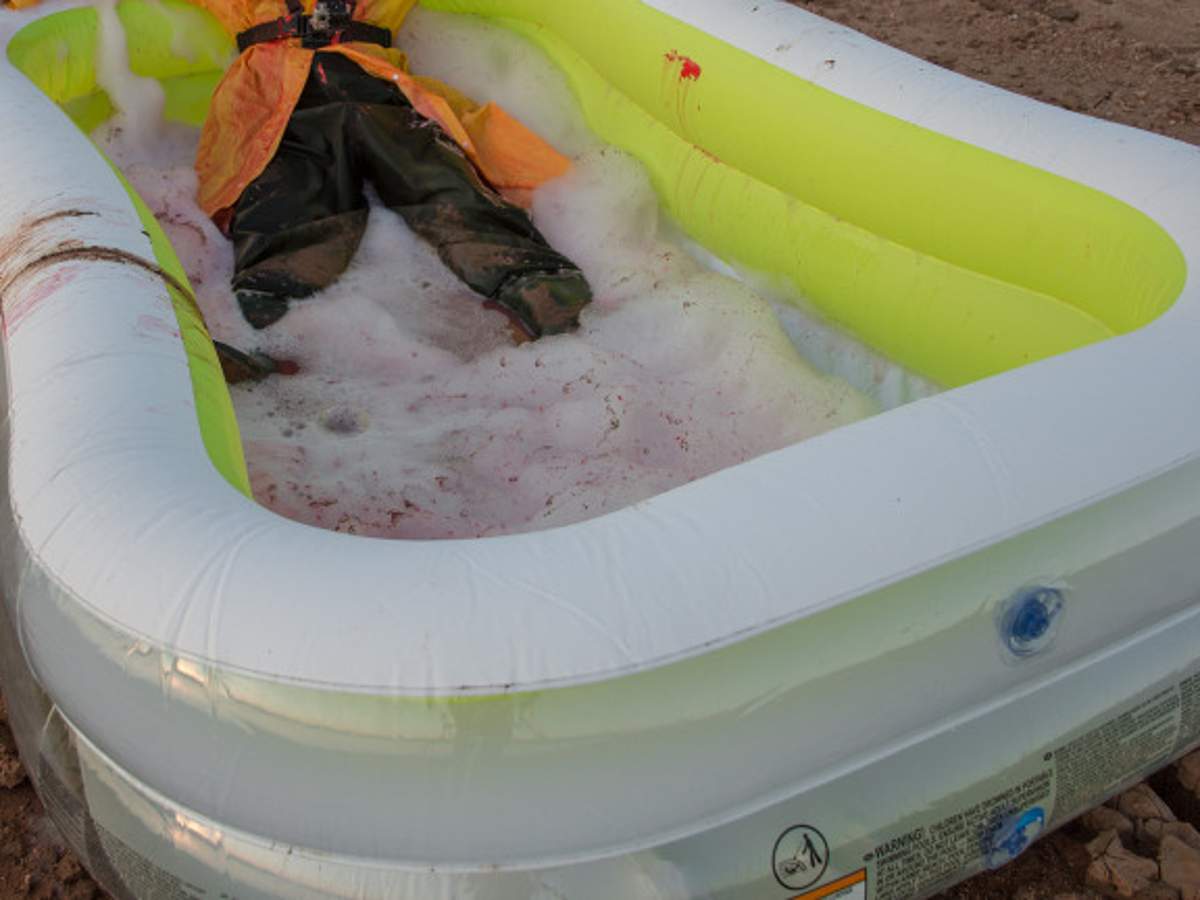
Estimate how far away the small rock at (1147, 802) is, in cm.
155.1
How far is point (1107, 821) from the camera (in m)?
1.532
